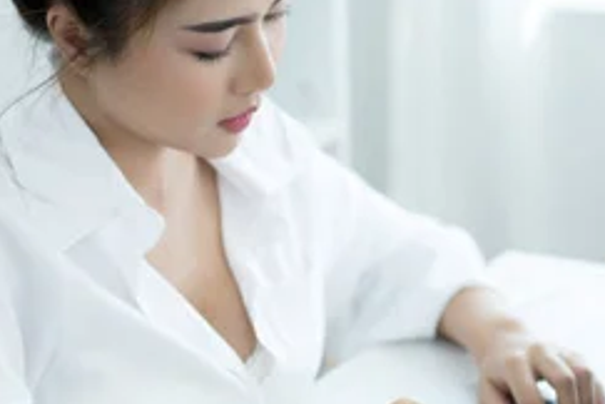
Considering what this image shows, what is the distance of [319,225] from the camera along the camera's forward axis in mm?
1865

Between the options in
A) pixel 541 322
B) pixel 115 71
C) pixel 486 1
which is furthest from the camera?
pixel 486 1

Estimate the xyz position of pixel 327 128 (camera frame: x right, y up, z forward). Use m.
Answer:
(0.03, 0.09, 2.50)

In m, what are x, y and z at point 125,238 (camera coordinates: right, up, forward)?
(-0.15, -0.03, 1.63)

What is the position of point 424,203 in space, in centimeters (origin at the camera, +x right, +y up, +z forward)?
(17, 0, 273)

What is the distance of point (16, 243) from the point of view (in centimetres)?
157

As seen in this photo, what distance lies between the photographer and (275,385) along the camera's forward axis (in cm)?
171

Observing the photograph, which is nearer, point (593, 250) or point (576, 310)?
point (576, 310)

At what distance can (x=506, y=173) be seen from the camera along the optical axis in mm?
2653

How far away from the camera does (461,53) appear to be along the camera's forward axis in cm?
268

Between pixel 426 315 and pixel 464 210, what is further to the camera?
pixel 464 210

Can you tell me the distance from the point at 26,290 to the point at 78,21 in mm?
224

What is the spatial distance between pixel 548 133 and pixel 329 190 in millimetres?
799

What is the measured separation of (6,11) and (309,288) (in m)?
0.60

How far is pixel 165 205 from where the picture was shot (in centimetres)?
174

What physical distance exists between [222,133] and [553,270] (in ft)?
1.79

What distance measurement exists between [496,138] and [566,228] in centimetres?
16

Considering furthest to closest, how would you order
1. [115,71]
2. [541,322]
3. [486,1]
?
[486,1]
[541,322]
[115,71]

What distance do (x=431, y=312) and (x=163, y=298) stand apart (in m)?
0.31

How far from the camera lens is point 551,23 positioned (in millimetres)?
2589

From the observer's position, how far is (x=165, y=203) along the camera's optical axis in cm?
174

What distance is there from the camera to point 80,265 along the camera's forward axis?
1.61 meters

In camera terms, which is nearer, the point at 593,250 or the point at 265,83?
the point at 265,83
